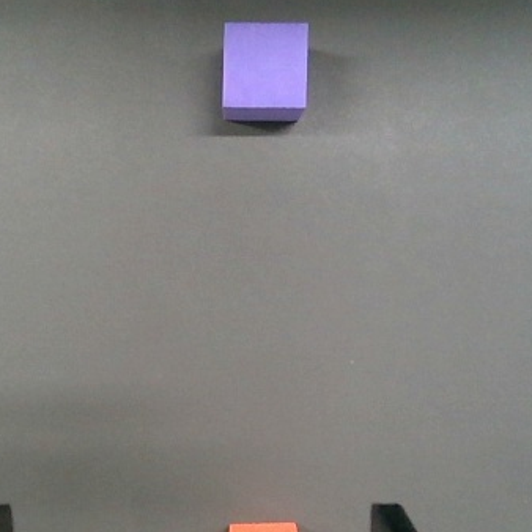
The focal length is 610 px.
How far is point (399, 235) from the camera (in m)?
0.511
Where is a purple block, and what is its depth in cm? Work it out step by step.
Location: (263, 52)
Endpoints: (224, 71), (306, 71)
Size in pixels = 306 − 224 = 82 px
True size ≈ 5.9 cm
Distance from the camera = focal length × true size / size in pixels = 610 × 5.9 / 82 = 43.9 cm
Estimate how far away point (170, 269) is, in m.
0.523
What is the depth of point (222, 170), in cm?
50.9
